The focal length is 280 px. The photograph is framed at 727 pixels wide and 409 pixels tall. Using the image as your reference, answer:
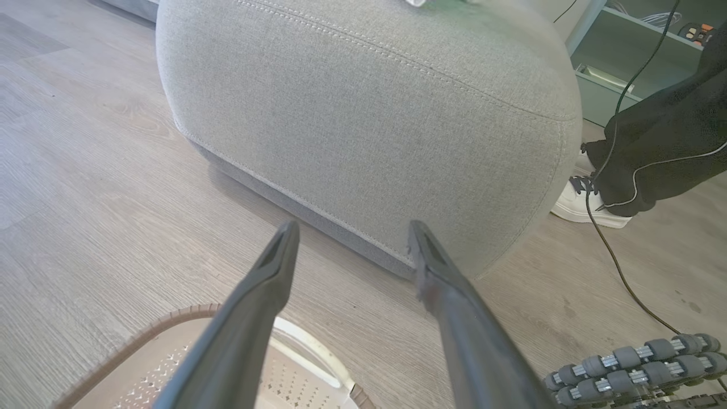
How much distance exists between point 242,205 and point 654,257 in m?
1.012

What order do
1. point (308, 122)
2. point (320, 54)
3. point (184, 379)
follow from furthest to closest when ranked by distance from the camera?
point (308, 122) > point (320, 54) > point (184, 379)

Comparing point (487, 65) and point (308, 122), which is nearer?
point (487, 65)

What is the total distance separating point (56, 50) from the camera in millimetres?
771

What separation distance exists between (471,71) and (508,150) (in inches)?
3.04

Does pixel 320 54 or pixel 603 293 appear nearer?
pixel 320 54

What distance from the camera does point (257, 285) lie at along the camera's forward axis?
7.6 cm

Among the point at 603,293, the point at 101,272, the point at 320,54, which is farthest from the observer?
the point at 603,293

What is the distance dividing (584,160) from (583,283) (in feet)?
1.466

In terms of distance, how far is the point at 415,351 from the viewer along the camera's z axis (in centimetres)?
40.0

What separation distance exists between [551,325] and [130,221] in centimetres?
73.8

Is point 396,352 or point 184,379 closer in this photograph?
point 184,379

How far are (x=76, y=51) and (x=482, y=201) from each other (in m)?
1.179

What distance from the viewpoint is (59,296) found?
0.351 metres

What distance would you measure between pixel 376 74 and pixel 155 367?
326 mm

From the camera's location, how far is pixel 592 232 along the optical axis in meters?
0.704

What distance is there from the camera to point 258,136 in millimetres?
358

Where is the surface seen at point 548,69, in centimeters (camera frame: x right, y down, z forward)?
(18.6, -12.6, 27.1)

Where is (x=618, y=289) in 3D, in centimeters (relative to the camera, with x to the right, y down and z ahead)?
(55.7, 20.3, 57.9)

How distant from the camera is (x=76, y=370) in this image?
0.303m

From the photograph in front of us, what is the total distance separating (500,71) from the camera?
248 millimetres

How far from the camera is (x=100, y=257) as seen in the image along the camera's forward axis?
39.9 centimetres

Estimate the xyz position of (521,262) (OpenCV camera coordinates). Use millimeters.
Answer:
(334, 138, 575)
